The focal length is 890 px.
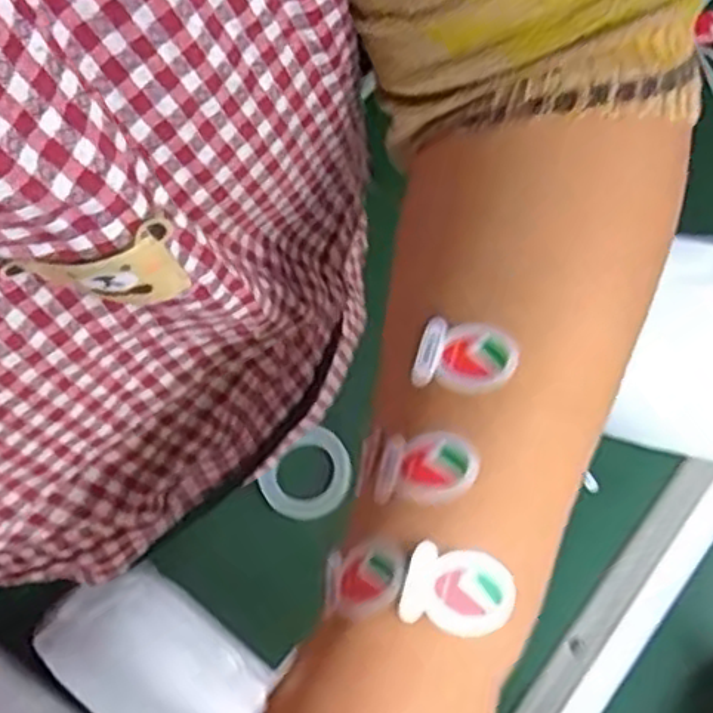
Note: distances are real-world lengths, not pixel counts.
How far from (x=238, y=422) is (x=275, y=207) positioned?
121mm

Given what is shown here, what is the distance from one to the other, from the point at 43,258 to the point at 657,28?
190 millimetres

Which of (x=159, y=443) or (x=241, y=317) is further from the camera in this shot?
(x=159, y=443)

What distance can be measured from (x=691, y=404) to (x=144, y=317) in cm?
37.3

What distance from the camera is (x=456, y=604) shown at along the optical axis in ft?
0.742

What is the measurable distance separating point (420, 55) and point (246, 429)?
20.6 cm

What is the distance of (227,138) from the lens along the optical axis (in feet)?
0.911

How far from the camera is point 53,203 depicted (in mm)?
214

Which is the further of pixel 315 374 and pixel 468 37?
pixel 315 374

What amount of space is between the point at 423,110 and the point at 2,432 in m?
0.170

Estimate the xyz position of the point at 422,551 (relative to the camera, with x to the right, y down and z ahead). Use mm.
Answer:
(17, 51, 228)

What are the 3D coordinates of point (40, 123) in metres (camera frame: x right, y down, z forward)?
(-0.068, -0.051, 0.205)

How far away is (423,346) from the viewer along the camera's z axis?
0.853 feet

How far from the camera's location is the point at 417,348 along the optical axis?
0.261m

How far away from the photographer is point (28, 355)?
277mm

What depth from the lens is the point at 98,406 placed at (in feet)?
1.050

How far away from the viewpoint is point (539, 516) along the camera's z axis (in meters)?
0.245

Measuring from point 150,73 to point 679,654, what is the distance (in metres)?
0.520

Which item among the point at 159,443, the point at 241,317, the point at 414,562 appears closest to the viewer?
the point at 414,562

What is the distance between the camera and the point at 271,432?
448 mm

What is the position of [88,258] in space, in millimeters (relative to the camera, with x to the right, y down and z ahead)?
(-70, -25, 243)

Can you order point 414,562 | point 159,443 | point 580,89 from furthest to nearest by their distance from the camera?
1. point 159,443
2. point 580,89
3. point 414,562
